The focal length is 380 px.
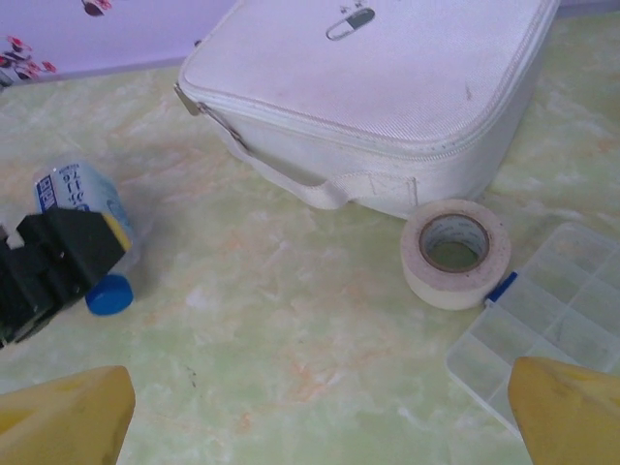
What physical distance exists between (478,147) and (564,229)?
0.087 m

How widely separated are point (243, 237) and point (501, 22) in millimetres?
246

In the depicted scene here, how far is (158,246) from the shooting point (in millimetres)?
351

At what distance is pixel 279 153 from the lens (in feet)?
0.941

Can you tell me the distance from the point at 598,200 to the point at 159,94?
1.540ft

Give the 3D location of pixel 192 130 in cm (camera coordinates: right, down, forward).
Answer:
(-13.4, -11.5, 41.9)

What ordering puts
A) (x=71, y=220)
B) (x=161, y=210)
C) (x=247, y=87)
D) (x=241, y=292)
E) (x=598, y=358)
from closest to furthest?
(x=598, y=358) < (x=71, y=220) < (x=247, y=87) < (x=241, y=292) < (x=161, y=210)

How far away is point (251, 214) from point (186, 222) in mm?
66

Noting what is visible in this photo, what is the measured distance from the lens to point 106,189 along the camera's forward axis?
0.317m

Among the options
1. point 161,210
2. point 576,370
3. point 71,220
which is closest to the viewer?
point 576,370

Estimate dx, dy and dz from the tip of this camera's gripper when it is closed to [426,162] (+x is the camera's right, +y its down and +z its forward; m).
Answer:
(0.065, -0.078, 0.129)

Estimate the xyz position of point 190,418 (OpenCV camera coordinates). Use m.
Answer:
(-0.087, 0.132, 0.266)

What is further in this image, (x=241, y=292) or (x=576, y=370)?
(x=241, y=292)

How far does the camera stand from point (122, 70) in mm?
530

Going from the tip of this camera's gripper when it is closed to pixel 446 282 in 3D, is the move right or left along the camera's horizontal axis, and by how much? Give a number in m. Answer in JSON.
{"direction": "right", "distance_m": 0.080}

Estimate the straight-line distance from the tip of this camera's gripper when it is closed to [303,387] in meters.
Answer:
0.177

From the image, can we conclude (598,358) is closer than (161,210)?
Yes

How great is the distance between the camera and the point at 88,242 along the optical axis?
0.250m

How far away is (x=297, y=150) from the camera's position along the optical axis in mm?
271

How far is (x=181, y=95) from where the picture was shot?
0.316 meters

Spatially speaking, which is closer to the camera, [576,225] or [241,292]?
[576,225]

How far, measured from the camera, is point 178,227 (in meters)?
0.355

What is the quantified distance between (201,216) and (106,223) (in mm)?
95

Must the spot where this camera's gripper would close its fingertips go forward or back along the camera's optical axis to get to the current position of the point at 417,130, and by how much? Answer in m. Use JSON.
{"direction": "forward", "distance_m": 0.122}

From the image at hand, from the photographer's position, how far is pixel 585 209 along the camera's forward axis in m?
0.262

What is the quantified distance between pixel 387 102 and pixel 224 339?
20.6cm

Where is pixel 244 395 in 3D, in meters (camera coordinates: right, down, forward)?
(-0.048, 0.114, 0.264)
